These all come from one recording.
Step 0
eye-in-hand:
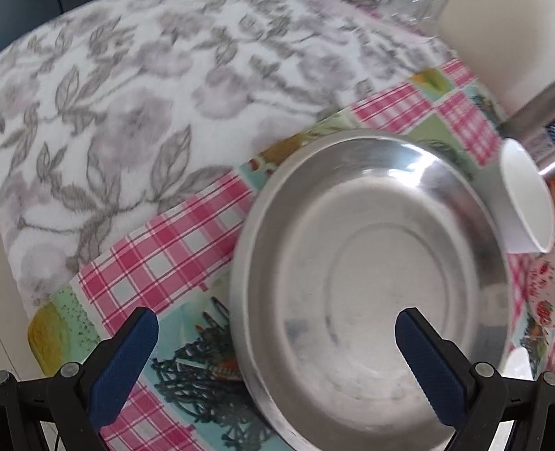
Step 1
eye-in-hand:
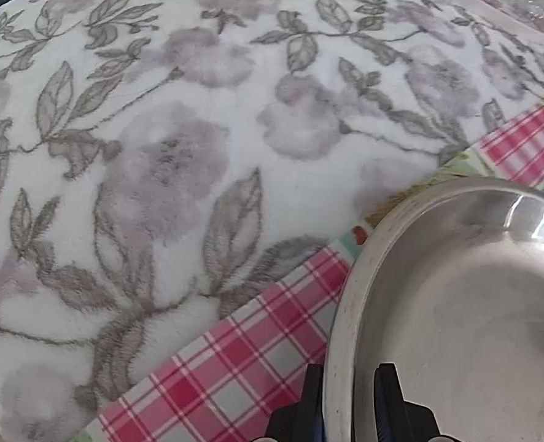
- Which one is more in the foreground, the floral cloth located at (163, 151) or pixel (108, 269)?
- Pixel (108, 269)
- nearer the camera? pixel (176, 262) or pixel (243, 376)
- Pixel (243, 376)
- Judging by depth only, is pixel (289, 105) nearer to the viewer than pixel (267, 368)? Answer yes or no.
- No
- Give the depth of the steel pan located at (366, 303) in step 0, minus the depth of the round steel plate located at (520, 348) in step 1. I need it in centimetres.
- 3.6 centimetres
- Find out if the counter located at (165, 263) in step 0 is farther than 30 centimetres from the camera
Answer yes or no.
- No
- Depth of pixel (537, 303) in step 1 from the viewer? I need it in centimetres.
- 15.2 centimetres
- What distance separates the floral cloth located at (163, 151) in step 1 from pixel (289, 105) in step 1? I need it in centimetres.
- 7.1 centimetres
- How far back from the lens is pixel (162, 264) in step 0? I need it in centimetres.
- 14.9 centimetres
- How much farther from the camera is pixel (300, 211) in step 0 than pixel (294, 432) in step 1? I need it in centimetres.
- 10.2 centimetres
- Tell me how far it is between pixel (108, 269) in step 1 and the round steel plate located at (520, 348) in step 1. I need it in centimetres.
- 18.7 centimetres
